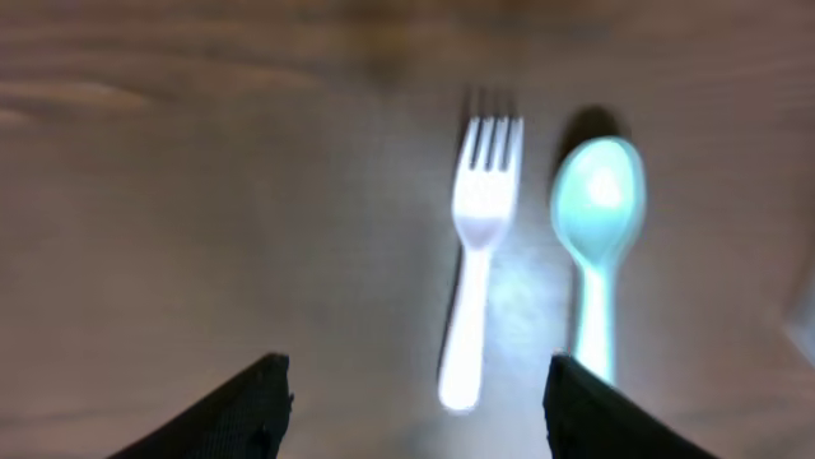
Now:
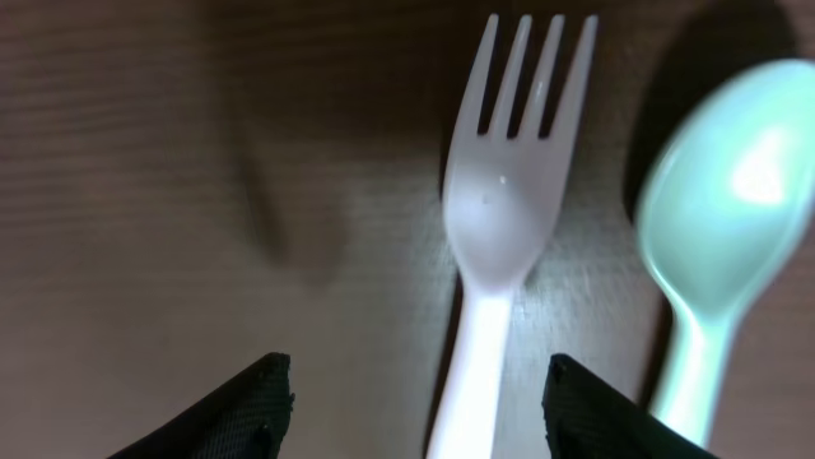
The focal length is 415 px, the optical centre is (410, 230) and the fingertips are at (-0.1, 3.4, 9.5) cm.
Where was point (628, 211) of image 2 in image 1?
[547, 205]
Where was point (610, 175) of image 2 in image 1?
[539, 186]
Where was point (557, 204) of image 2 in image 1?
[513, 204]
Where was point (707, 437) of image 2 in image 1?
[612, 348]
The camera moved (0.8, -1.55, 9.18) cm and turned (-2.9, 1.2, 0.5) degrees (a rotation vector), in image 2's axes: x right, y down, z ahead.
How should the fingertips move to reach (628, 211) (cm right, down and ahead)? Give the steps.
Match in image 1: (547, 205)
Lens distortion: small
Corrected for the turn = (547, 205) rotated by (2.9, -1.2, -0.5) degrees = (538, 183)
Shift in x = 538 − 628 = -90 px
Pixels from centre = 538 − 410 = 128 px
Depth = (focal length × move right − pixels from centre × move ahead) ÷ shift = (415 × 0.8 − 128 × 9.18) ÷ (-90) = (332 − 1175.04) ÷ (-90) = -843.04 ÷ (-90) = 9.4 cm
Right of the camera = (x − centre x) × depth ÷ focal length = (628 − 410) × 9.4 ÷ 415 = 4.9 cm
Down from the camera = (y − centre y) × depth ÷ focal length = (211 − 230) × 9.4 ÷ 415 = -0.4 cm
Offset = (right, down, depth) − fingertips = (4.9, -0.4, 9.4) − (-0.1, 3.4, 9.5) = (5.0, -3.8, -0.1) cm
Between the fingers? no
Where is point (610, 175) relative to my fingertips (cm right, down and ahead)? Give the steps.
Match in image 1: (539, 186)
Lens distortion: small
Corrected for the turn = (539, 186) rotated by (2.9, -1.2, -0.5) degrees = (530, 164)
Shift in x = 530 − 610 = -80 px
Pixels from centre = 530 − 410 = 120 px
Depth = (focal length × move right − pixels from centre × move ahead) ÷ shift = (415 × 0.8 − 120 × 9.18) ÷ (-80) = (332 − 1101.6) ÷ (-80) = -769.6 ÷ (-80) = 9.6 cm
Right of the camera = (x − centre x) × depth ÷ focal length = (610 − 410) × 9.6 ÷ 415 = 4.6 cm
Down from the camera = (y − centre y) × depth ÷ focal length = (175 − 230) × 9.6 ÷ 415 = -1.3 cm
Offset = (right, down, depth) − fingertips = (4.6, -1.3, 9.6) − (-0.1, 3.4, 9.5) = (4.7, -4.7, 0.1) cm
Between the fingers? no
